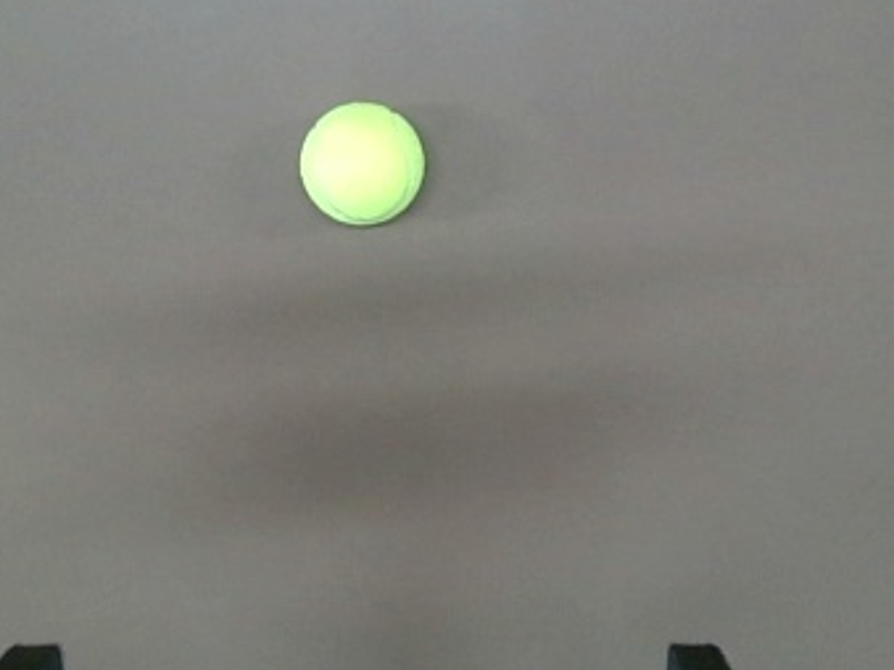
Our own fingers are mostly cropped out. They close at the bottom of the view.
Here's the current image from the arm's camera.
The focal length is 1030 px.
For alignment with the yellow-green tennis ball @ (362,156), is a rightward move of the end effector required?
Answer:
No.
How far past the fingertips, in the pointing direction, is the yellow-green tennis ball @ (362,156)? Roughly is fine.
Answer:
0.37 metres more.
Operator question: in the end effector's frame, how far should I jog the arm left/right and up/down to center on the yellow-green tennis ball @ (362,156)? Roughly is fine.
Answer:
Move 0.03 metres to the left and 0.09 metres up.
